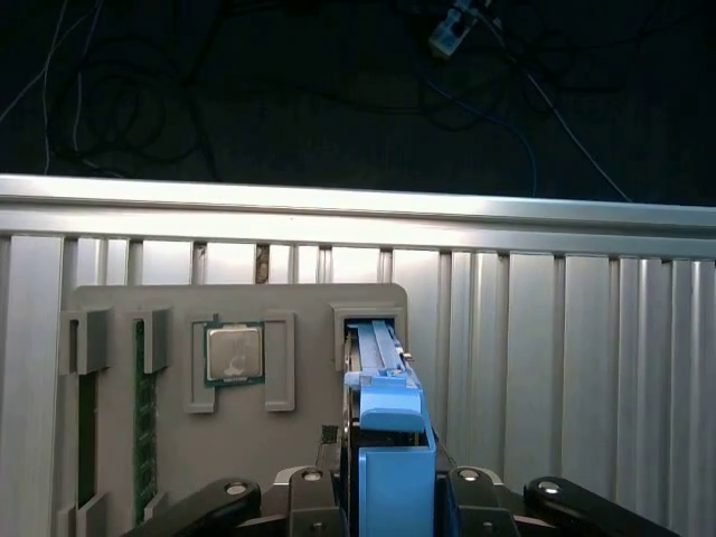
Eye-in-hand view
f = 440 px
<question>Quick check: width of the processor chip in cm? Digits only.</question>
<answer>3.4</answer>
<question>How far are the grey parts holder near 128,374 and the processor chip near 235,349 from each other in cm? Digits only.</question>
<answer>6.4</answer>
<question>How far is the grey parts holder from where the picture was taken in cm? Digits only.</question>
<answer>25.6</answer>
